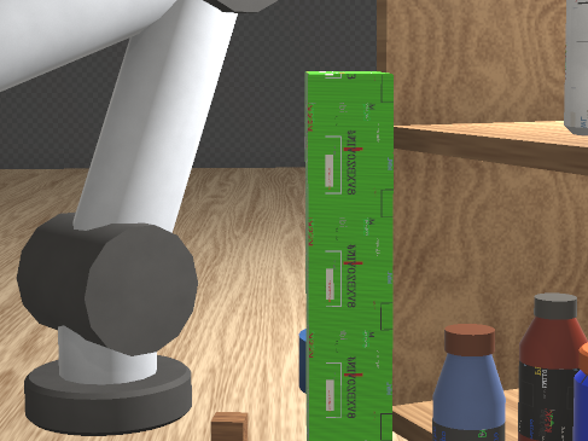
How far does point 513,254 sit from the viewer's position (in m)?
0.992

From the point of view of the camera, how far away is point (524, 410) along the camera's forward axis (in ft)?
2.736

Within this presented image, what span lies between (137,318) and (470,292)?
0.274 metres

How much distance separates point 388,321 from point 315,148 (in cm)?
12.0

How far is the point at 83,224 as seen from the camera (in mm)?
973

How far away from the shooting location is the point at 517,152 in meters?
0.765

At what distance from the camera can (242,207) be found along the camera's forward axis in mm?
2404

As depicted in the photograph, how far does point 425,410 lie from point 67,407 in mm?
286

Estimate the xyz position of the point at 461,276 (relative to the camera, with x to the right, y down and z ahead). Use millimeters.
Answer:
(139, 46, 975)

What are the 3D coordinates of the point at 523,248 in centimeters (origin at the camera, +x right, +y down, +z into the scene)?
(19.4, 2.3, 99.5)

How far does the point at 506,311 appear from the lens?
0.996m

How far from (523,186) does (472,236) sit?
0.063 meters

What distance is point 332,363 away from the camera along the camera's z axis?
2.481ft

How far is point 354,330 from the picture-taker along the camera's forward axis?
75.3 cm

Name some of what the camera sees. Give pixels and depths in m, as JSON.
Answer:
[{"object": "block", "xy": [230, 433], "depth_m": 0.901}, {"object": "box", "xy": [349, 276], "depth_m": 0.749}, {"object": "bottle", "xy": [469, 411], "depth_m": 0.691}]
